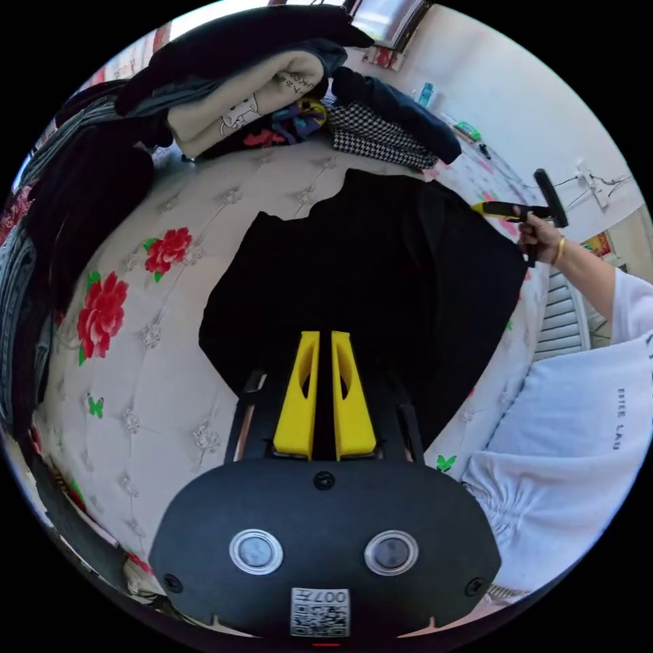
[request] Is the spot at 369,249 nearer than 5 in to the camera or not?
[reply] no
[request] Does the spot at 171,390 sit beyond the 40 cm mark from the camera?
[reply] no
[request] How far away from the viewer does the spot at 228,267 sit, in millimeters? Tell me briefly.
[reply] Measured from the camera, the spot at 228,267 is 209 mm away.
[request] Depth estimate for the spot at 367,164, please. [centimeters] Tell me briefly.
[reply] The distance from the camera to the spot at 367,164 is 31.6 cm.
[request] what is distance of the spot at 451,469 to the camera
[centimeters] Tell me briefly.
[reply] Along the camera's viewing axis, the spot at 451,469 is 20.9 cm out.
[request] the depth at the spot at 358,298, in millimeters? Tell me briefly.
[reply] Looking through the camera, the spot at 358,298 is about 230 mm away.
